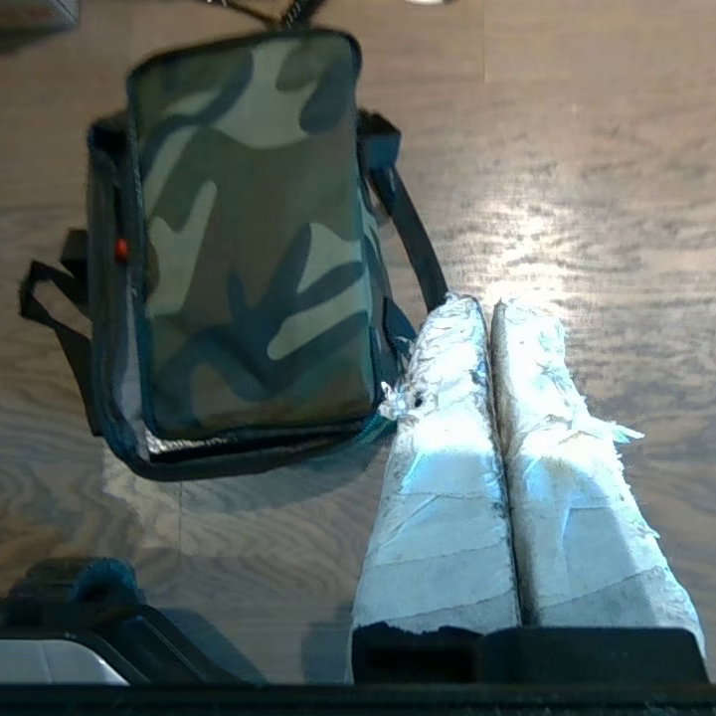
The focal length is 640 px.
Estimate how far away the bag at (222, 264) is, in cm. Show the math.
True size ≈ 31.7 cm
Endpoints: (158, 55), (284, 464)
Size in the image = √((284 - 158)² + (464 - 55)²) = 428 px
Depth = focal length × true size / size in the image = 640 × 31.7 / 428 = 47.4 cm
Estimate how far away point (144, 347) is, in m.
0.461
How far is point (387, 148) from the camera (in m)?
0.508
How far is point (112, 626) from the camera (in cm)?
37.9
